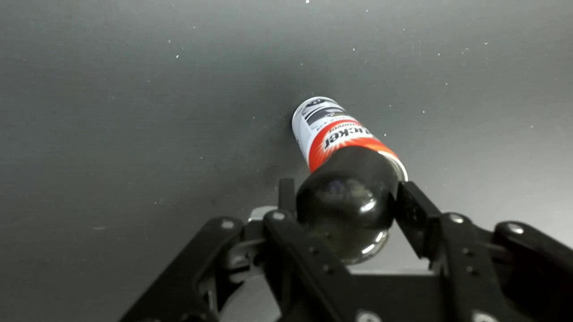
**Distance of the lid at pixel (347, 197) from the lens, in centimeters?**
Seen from the camera, the lid at pixel (347, 197) lies at a depth of 15.5 cm.

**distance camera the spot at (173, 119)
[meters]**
The camera is separated from the spot at (173, 119) by 0.306 m.

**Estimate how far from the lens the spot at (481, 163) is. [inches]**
The camera sees the spot at (481, 163) at a depth of 15.0 in.

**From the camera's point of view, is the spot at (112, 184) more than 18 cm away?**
yes

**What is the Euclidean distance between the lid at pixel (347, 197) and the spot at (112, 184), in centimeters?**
A string stretched from the lid at pixel (347, 197) to the spot at (112, 184) would measure 26.1 cm.

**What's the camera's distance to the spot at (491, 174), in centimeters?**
The distance from the camera to the spot at (491, 174) is 39.0 cm.

